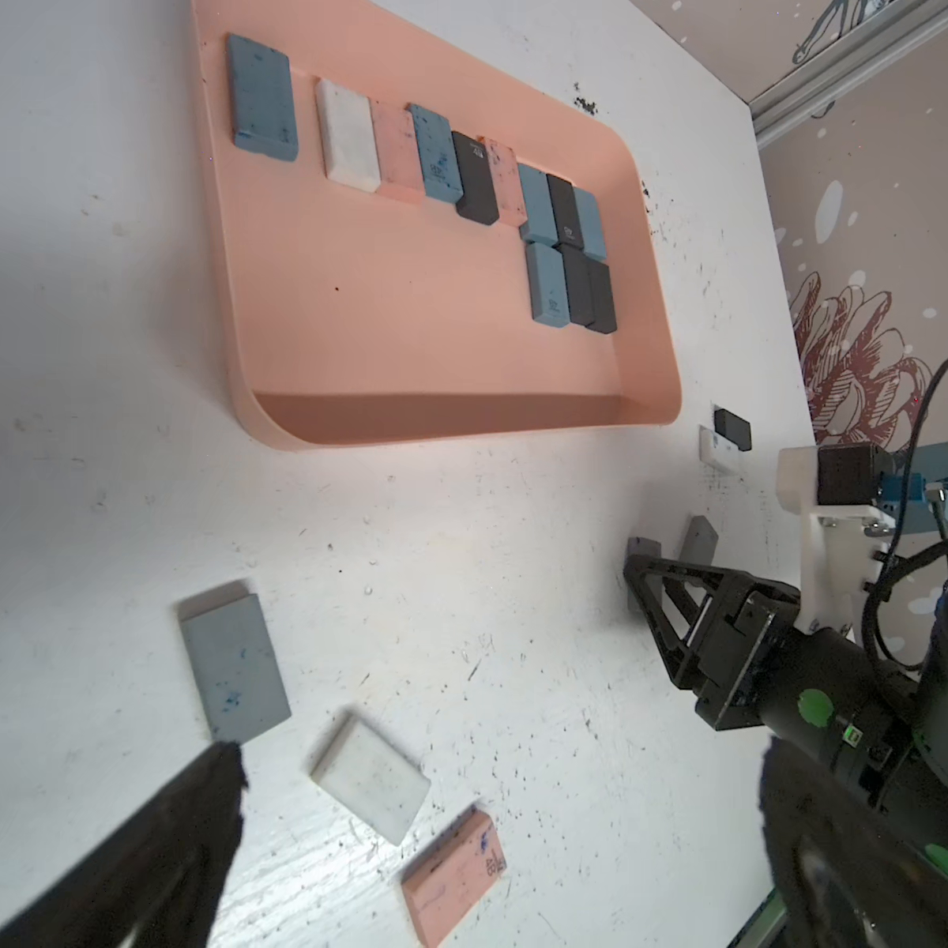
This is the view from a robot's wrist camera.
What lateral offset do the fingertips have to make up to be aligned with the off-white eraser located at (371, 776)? 5.0 centimetres left
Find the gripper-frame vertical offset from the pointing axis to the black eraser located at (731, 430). 9.2 centimetres down
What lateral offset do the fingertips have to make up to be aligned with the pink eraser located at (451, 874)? 1.9 centimetres left
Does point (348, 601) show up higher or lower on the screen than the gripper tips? higher
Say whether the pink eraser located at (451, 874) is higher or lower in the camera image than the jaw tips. lower
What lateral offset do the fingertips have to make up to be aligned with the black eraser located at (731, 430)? 19.8 centimetres right
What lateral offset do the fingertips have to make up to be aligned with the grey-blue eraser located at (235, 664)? 9.1 centimetres left
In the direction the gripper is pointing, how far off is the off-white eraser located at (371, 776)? approximately 7.3 centimetres
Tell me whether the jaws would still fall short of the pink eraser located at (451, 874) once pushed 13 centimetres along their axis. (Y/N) N
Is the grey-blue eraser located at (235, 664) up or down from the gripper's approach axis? down
